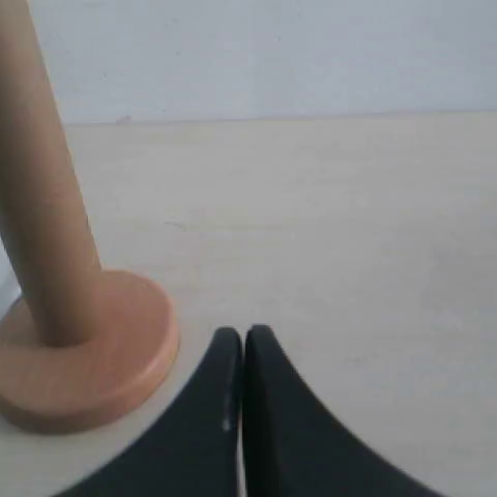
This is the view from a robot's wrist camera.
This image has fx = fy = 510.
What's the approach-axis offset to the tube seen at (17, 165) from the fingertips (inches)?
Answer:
6.1 in
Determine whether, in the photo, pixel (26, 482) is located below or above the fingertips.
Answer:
Below
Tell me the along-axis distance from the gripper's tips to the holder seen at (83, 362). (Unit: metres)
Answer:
0.171 m
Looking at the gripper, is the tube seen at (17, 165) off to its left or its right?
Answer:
Left
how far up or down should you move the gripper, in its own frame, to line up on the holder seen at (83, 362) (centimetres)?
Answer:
11.9 cm down
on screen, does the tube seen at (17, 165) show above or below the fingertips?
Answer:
Above
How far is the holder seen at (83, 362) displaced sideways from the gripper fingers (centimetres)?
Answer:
10.0 cm left
